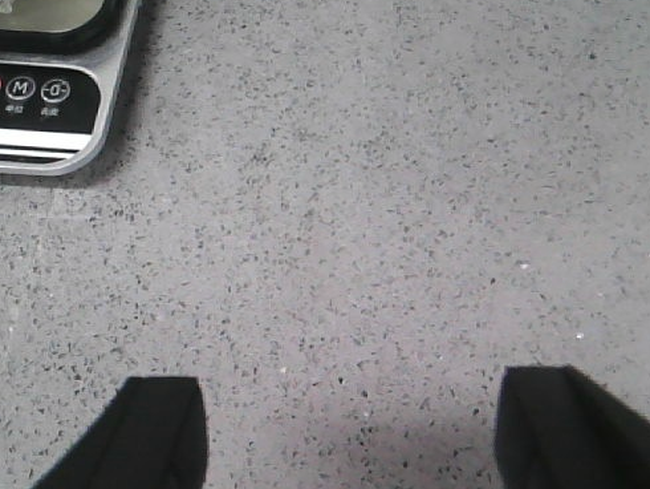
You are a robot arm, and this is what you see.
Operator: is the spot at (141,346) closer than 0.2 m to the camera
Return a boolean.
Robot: false
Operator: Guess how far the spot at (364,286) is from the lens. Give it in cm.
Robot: I'd estimate 26.7 cm.
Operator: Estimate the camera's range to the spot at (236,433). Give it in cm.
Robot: 24.2 cm, roughly.
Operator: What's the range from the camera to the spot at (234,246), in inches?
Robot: The depth is 10.8 in.
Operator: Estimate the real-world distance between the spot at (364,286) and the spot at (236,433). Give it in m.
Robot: roughly 0.076 m
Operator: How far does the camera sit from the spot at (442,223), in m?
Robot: 0.280 m or so.
